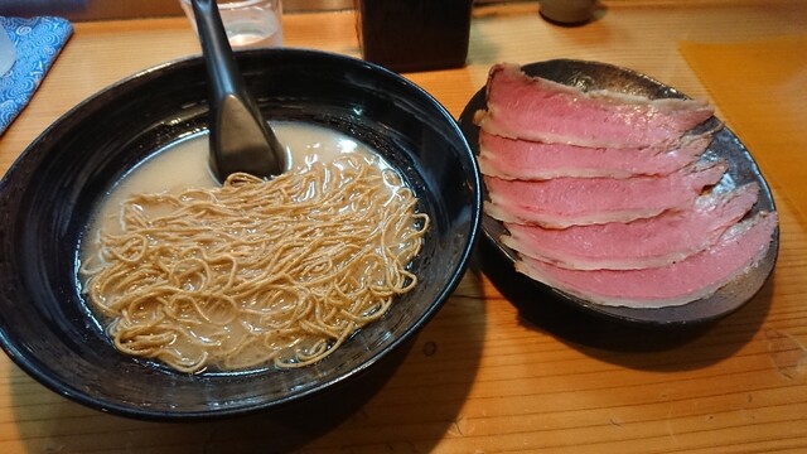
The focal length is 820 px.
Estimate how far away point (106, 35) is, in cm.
51.9
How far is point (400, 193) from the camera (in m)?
0.375
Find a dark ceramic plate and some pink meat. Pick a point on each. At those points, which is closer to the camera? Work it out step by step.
Dark ceramic plate: pixel (716, 150), depth ≈ 41.9 cm
Pink meat: pixel (667, 276), depth ≈ 36.1 cm
Comparison: 36.1 < 41.9
Closer: pink meat
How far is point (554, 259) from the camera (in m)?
0.361
